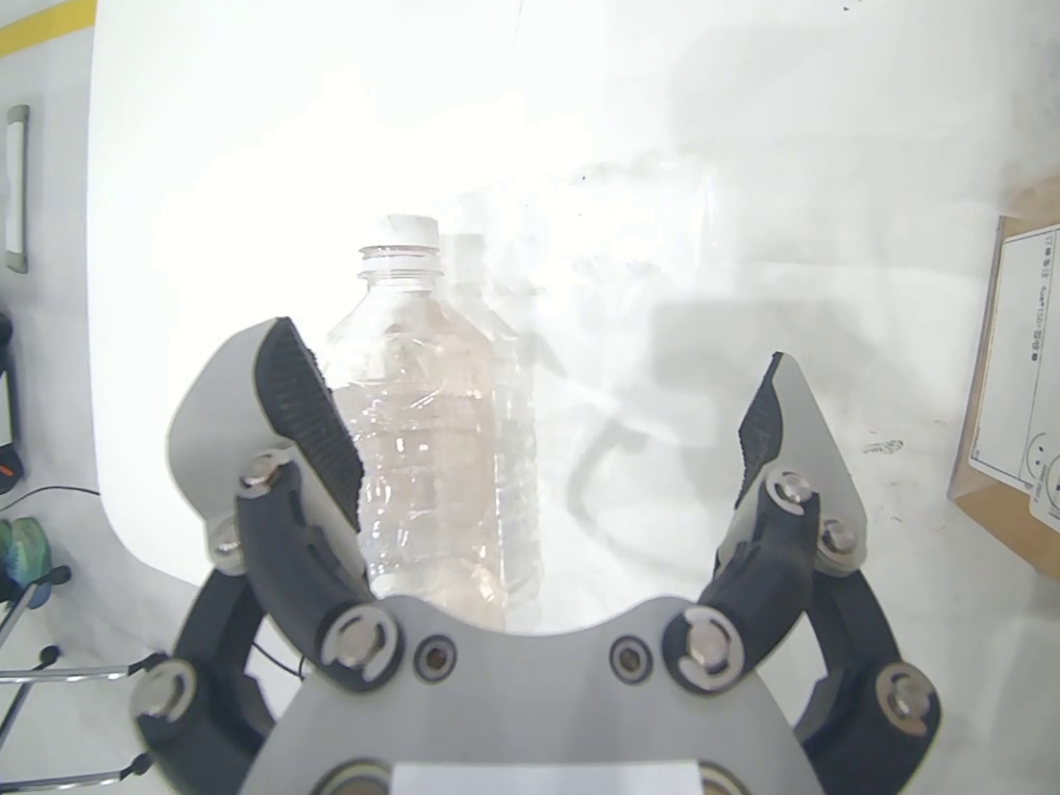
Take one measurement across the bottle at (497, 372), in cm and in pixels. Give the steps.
Physical size ~ 16.2 cm
Edges: (472, 236), (539, 590)
Size in pixels = sqrt((539 - 472)**2 + (590 - 236)**2) = 360 px
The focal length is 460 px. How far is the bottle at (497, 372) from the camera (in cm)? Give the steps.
Distance from the camera = focal length * physical size / size in pixels = 460 * 16.2 / 360 = 20.7 cm
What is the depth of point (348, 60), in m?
0.21
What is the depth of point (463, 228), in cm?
19.9
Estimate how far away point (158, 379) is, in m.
0.26
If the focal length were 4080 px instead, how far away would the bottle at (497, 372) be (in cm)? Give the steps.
Distance from the camera = focal length * physical size / size in pixels = 4080 * 16.2 / 360 = 183.6 cm
